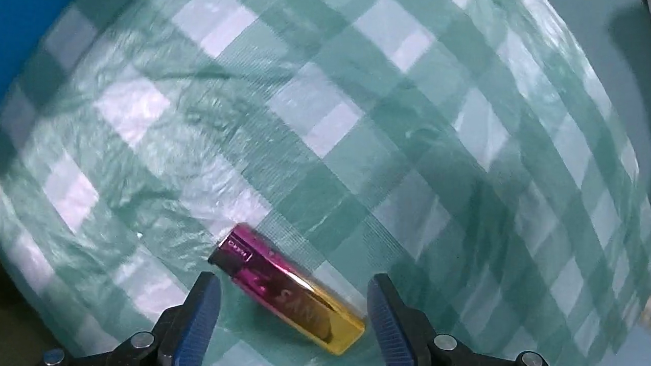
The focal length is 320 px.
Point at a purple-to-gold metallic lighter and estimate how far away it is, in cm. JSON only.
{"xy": [258, 270], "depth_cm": 13.5}
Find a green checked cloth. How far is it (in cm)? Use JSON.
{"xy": [318, 60], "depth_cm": 13.7}
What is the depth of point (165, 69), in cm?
13.6
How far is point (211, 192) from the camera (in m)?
0.142
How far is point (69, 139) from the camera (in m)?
0.139
